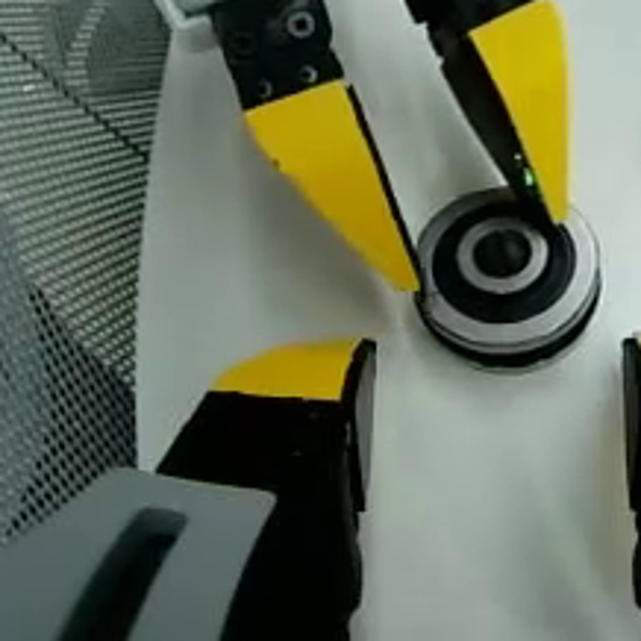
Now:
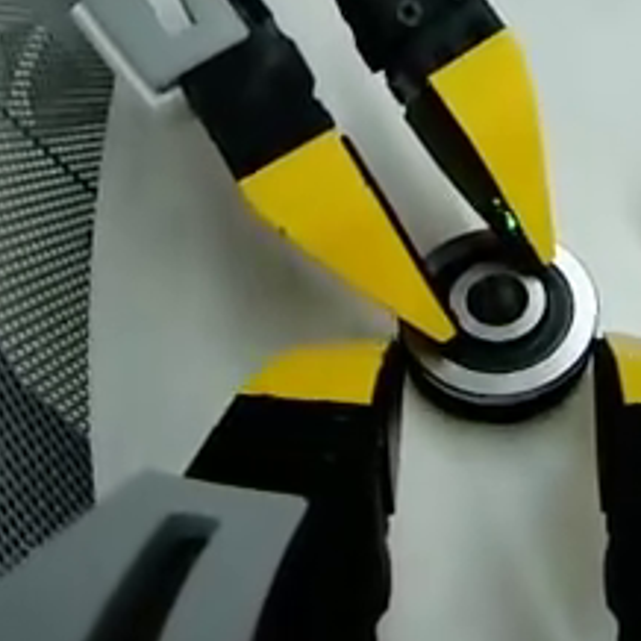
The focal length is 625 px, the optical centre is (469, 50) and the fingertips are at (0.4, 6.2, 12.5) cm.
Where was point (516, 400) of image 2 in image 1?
[516, 349]
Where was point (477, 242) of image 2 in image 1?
[494, 197]
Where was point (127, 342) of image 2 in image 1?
[175, 302]
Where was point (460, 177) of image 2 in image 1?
[486, 131]
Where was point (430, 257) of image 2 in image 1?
[448, 208]
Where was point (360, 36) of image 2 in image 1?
out of view
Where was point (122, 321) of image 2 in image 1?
[170, 282]
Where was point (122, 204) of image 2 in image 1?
[173, 167]
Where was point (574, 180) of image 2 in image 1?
[593, 137]
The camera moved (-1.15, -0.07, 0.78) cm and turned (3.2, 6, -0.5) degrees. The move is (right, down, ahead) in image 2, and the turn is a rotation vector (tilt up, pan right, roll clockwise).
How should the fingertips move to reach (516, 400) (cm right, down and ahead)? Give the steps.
In image 1: (516, 349)
Lens distortion: significant, but it mostly cancels in the depth
Without the rotation = (516, 349) rotated by (-3.2, -6, 0.5) degrees = (448, 393)
Shift in x = 448 - 516 = -68 px
Pixels from centre = 448 - 469 = -21 px
Depth = (focal length · move right - pixels from centre · move ahead) / shift = (625 · (-1.15) - (-21) · 0.78) / (-68) = (-718.75 - (-16.38)) / (-68) = -702.37 / (-68) = 10.3 cm
Right of the camera ≈ 0.9 cm
Down from the camera ≈ 6.5 cm
Offset = (right, down, depth) - fingertips = (0.9, 6.5, 10.3) - (0.4, 6.2, 12.5) = (0.5, 0.3, -2.2) cm
Is that point where the fingertips would close? yes
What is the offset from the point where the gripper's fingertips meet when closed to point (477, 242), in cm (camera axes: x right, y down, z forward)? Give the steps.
In image 1: (494, 197)
Lens distortion: small
Without the rotation = (494, 197) rotated by (-3.2, -6, 0.5) degrees = (427, 235)
Shift in x = 427 - 477 = -50 px
Pixels from centre = 427 - 469 = -42 px
Depth = (focal length · move right - pixels from centre · move ahead) / shift = (625 · (-1.15) - (-42) · 0.78) / (-50) = (-718.75 - (-32.76)) / (-50) = -685.99 / (-50) = 13.7 cm
Right of the camera ≈ 0.2 cm
Down from the camera ≈ 4.4 cm
Offset = (right, down, depth) - fingertips = (0.2, 4.4, 13.7) - (0.4, 6.2, 12.5) = (-0.2, -1.8, 1.2) cm
Is that point where the fingertips would close? no
